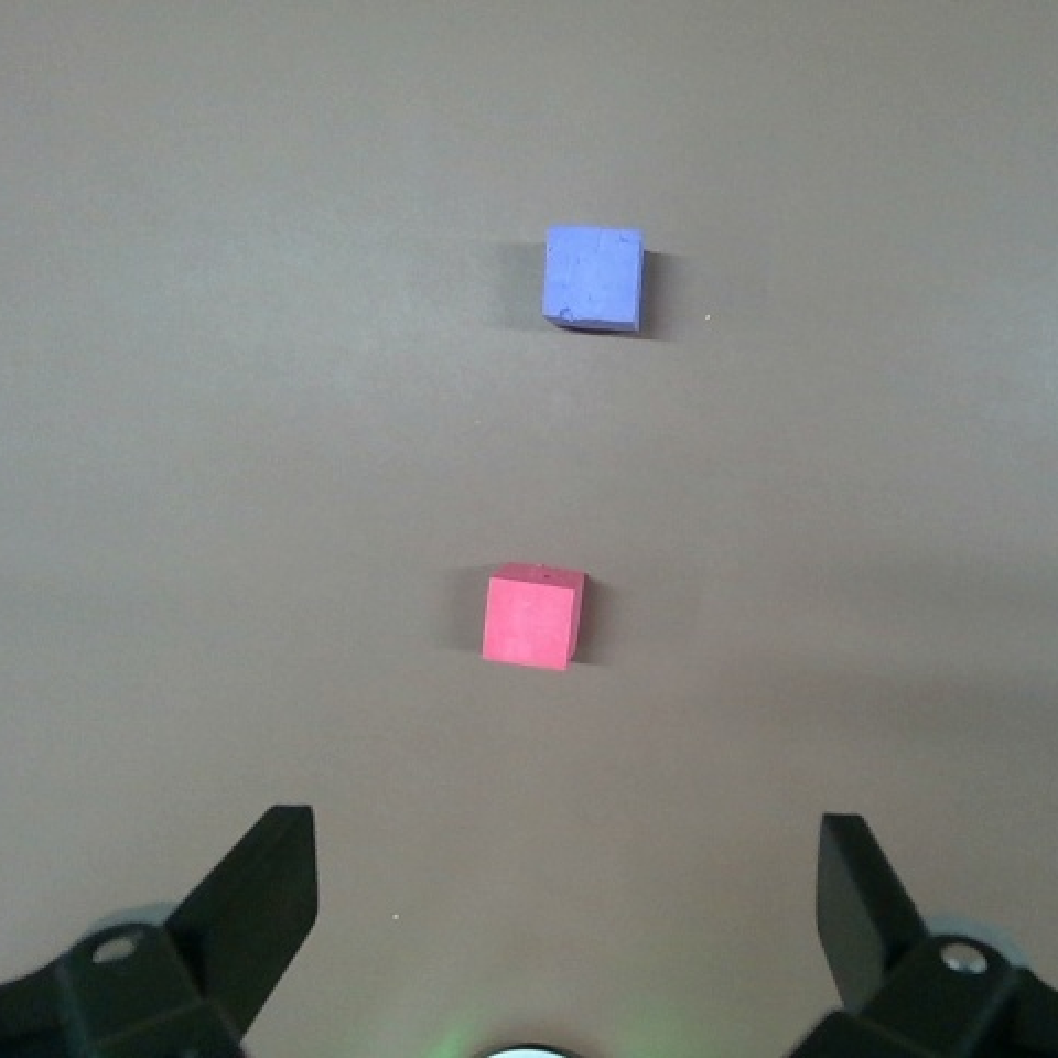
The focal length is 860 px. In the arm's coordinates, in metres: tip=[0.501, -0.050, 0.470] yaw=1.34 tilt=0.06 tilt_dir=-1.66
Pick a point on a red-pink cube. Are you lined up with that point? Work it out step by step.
Red-pink cube: at (534, 600)
Going straight down, the gripper lands at: (648, 559)
Gap right in the image ≈ -0.077 m
Gap up in the image ≈ -0.021 m
Image right, in the arm's axes = (cos(yaw), sin(yaw)) = (cos(1.34), sin(1.34)) = (0.229, 0.973)
Image up, in the arm's axes = (-sin(yaw), cos(yaw)) = (-0.973, 0.229)
Move = gap right * image right + gap up * image up = -0.077 * (0.229, 0.973) + (-0.021) * (-0.973, 0.229) = (0.003, -0.080) m
Target = tip + move = (0.501, -0.050) + (0.003, -0.080) = (0.504, -0.130) m
Length of the move = sqrt(0.003^2 + (-0.080)^2) = 0.080 m
Lined up (within 0.02 m)? 0.080 >= 0.02, so no
